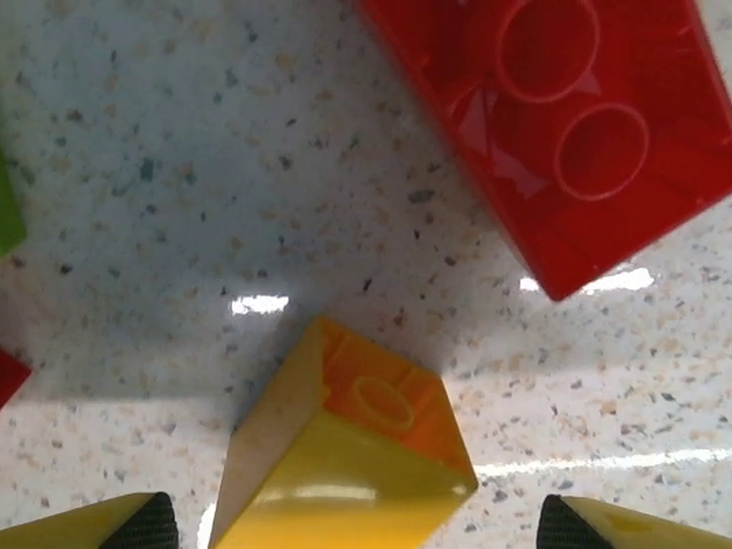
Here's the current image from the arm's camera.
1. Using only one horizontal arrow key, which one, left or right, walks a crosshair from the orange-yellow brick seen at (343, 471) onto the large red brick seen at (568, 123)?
right
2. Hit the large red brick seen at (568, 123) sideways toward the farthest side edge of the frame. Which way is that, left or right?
left
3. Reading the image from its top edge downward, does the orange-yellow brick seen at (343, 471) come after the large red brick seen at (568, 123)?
yes
